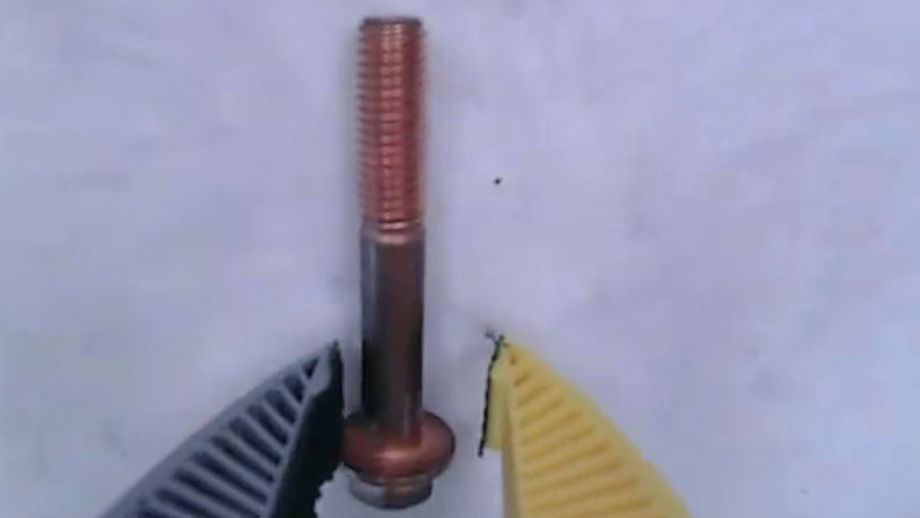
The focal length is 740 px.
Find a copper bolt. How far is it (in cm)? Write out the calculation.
Position in the image: (392, 253)
Edge pixels: (398, 17), (398, 508)
Span in pixels = 508 − 17 = 491 px
Real span ≈ 7.9 cm
Distance = focal length × real span / span in pixels = 740 × 7.9 / 491 = 11.9 cm
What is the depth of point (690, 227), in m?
0.132
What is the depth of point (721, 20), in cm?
11.9
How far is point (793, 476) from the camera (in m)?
0.153
